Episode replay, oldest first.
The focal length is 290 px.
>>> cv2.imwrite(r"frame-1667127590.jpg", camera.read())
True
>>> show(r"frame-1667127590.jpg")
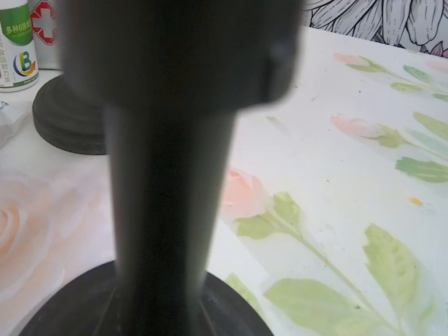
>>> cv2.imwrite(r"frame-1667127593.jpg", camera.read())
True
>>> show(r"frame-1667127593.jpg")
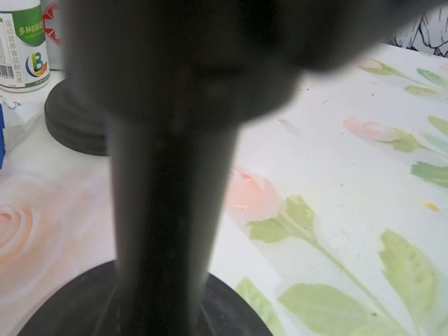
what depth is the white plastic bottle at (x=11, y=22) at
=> ~0.205 m
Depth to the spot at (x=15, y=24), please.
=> ~0.207 m
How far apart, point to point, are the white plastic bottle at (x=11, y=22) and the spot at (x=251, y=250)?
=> ~0.246 m
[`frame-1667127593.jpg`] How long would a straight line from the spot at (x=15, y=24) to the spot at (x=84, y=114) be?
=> ~0.098 m
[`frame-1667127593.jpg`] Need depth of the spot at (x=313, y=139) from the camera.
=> ~0.280 m
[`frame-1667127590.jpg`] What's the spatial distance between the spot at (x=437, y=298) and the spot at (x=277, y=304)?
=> ~0.088 m
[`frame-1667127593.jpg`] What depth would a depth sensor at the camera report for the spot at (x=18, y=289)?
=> ~0.129 m
